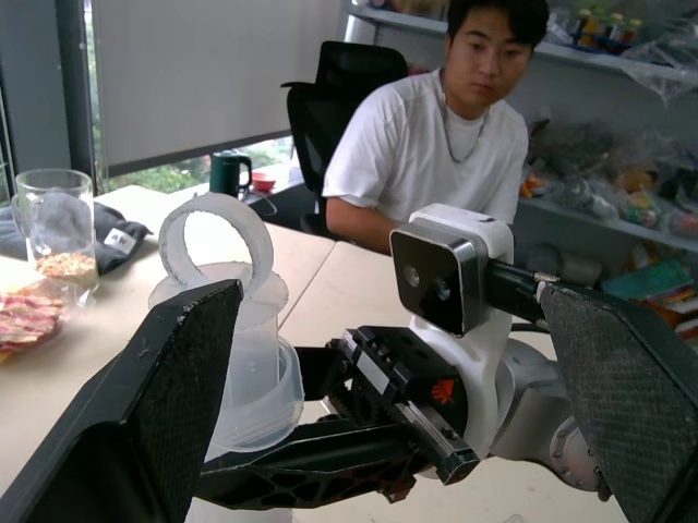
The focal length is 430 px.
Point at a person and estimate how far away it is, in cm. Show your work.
Location: (436, 142)
Opposite edges: (357, 110), (527, 137)
Span in pixels = sqrt((527 - 357)^2 + (137 - 110)^2) = 172 px
Real span: about 39.0 cm
Depth = focal length * real span / span in pixels = 430 * 39.0 / 172 = 97.5 cm
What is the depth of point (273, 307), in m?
0.123
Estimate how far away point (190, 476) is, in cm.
7.2
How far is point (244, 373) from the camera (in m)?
0.117
